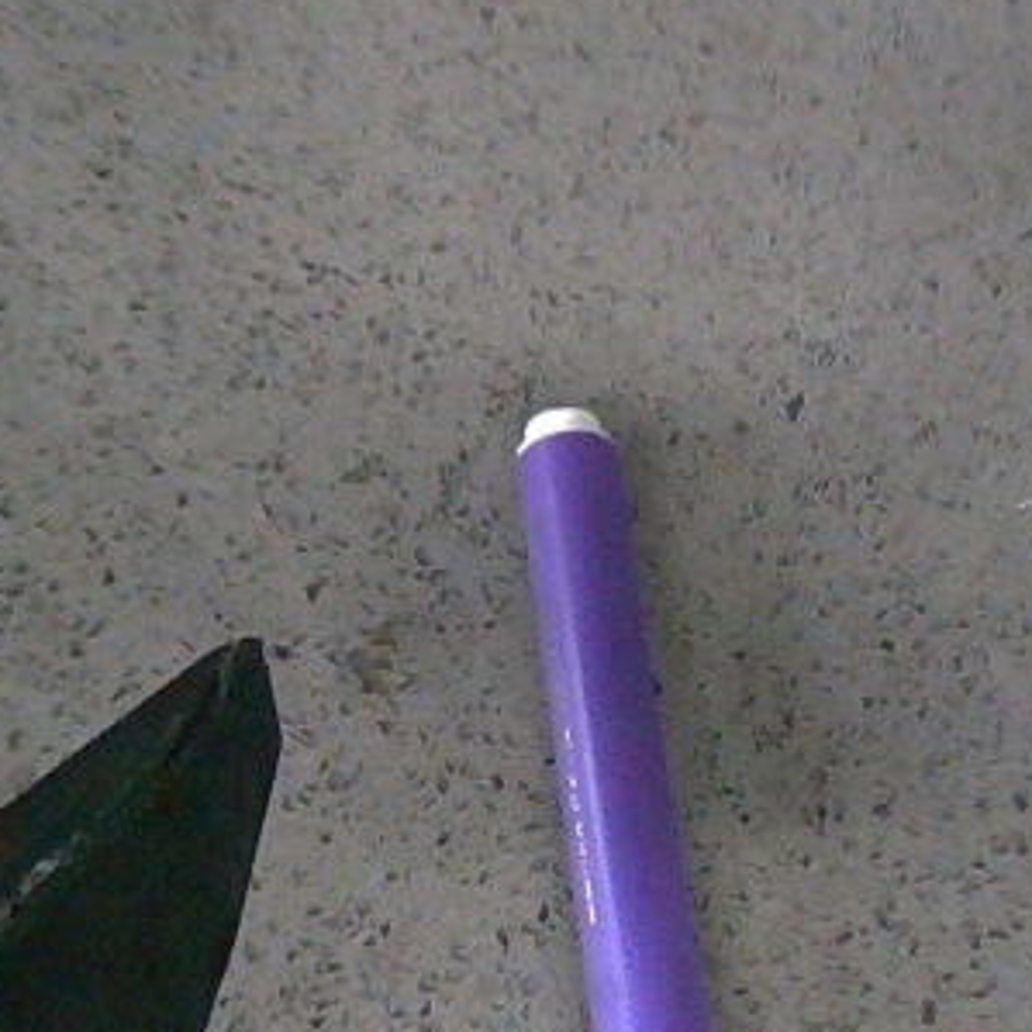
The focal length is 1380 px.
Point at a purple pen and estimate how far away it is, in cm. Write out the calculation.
Location: (612, 788)
Opposite edges: (564, 827), (670, 812)
Apparent span = √((670 − 564)² + (827 − 812)²) = 107 px
True span ≈ 1.4 cm
Depth = focal length × true span / apparent span = 1380 × 1.4 / 107 = 18.1 cm
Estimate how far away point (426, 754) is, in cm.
19.6
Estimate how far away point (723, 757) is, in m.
0.20
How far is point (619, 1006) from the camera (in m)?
0.17
